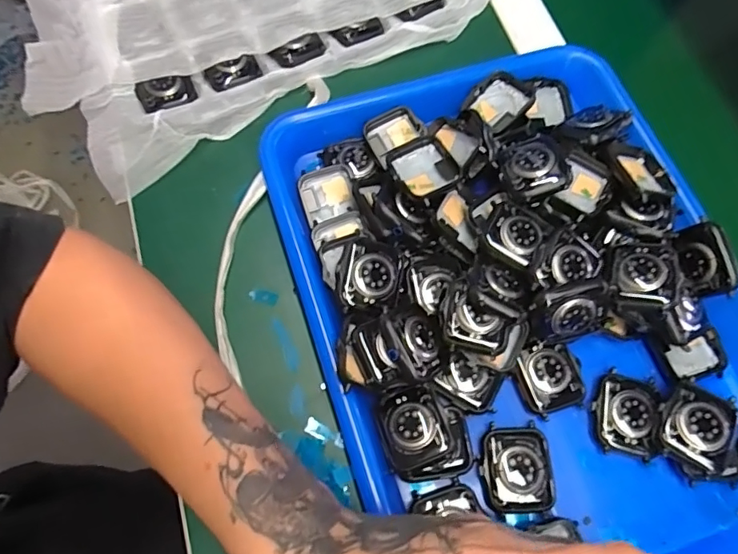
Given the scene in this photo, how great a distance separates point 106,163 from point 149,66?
0.262ft

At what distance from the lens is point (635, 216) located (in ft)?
1.005

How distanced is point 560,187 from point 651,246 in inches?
2.49

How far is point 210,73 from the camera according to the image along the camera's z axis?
364mm

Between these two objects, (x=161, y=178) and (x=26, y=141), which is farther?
(x=26, y=141)

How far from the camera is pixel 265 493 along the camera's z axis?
204 mm

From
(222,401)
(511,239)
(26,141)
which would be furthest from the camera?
(26,141)

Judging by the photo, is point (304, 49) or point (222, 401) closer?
point (222, 401)

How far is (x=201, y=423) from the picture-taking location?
0.218 metres

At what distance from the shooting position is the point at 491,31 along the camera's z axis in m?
0.414

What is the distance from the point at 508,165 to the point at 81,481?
1.426 ft

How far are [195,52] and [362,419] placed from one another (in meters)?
0.284

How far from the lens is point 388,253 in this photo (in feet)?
0.996

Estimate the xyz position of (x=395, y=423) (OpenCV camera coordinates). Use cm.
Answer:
(1.5, 7.9, 27.5)

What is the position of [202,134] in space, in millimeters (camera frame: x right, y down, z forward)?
(-114, -98, 350)

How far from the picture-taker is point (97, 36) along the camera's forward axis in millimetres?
361

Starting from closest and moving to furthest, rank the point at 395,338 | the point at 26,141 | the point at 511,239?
the point at 395,338 < the point at 511,239 < the point at 26,141

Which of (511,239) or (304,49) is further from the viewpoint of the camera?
(304,49)

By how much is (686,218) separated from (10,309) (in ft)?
1.237

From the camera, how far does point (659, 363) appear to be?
304mm

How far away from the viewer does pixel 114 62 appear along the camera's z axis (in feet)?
1.177

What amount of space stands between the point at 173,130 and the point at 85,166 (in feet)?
3.388

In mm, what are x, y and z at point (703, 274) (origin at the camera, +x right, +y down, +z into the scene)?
(197, -1, 299)
